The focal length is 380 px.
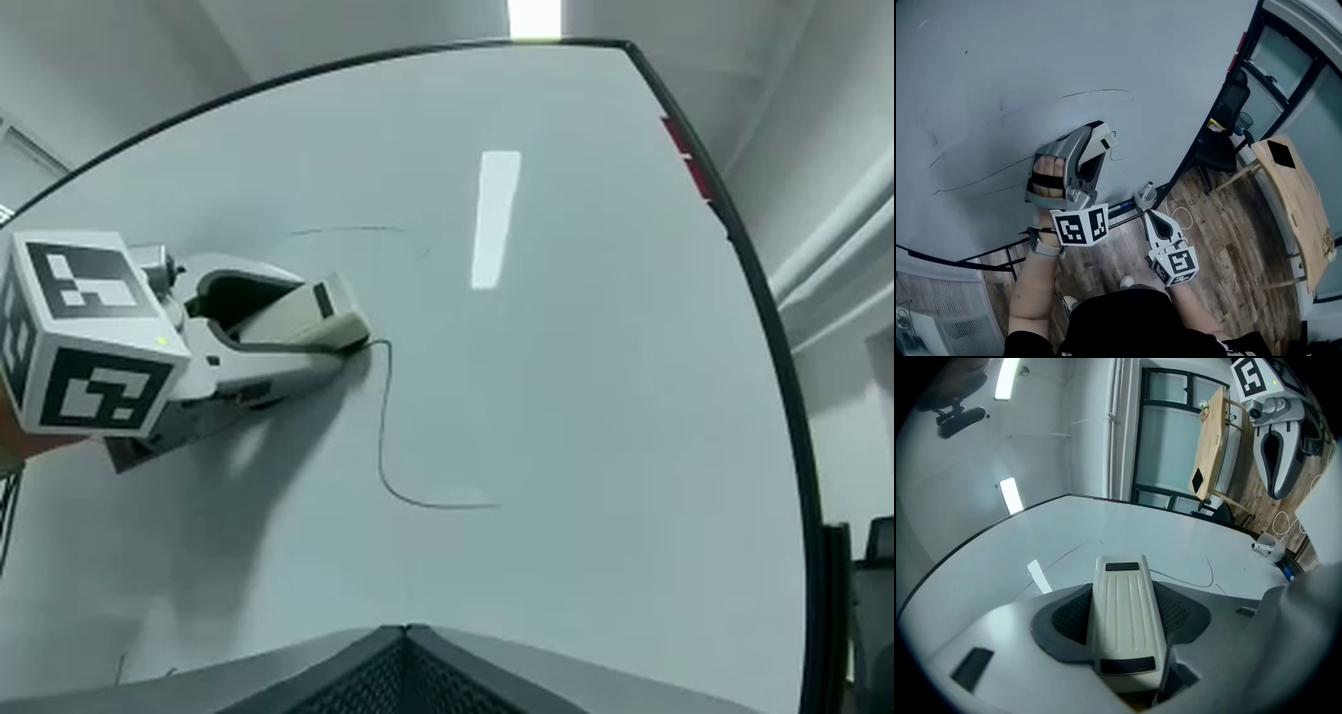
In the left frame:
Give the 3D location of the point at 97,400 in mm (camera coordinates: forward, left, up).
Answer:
(132, 155, -12)

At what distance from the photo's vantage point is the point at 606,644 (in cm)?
18.9

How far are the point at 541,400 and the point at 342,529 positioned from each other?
0.162 metres

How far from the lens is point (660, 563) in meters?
0.207

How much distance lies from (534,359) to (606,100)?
321mm

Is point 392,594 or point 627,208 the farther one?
point 627,208

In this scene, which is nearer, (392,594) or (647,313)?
(392,594)

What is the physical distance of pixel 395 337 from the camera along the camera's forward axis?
28.2 centimetres

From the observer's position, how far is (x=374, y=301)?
29.5 cm

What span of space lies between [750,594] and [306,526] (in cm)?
31.5

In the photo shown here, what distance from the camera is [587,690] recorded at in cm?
5.8

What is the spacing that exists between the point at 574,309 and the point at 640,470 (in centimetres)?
12.3

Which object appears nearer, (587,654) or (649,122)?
(587,654)

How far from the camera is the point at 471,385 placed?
0.263 metres

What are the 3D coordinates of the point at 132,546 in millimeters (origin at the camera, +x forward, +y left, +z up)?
(235, 266, -149)

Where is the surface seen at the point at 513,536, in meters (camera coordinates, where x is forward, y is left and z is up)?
(0.222, -0.044, -0.112)

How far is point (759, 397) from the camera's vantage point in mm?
244

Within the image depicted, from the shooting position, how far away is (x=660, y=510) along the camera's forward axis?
0.723 ft

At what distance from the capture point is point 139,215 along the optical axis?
1.244 feet

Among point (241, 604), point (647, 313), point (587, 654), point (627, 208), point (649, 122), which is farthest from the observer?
point (649, 122)

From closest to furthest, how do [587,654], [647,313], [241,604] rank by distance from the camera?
[587,654] < [241,604] < [647,313]

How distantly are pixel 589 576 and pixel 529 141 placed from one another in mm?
369

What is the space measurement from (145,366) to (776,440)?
1.278 ft
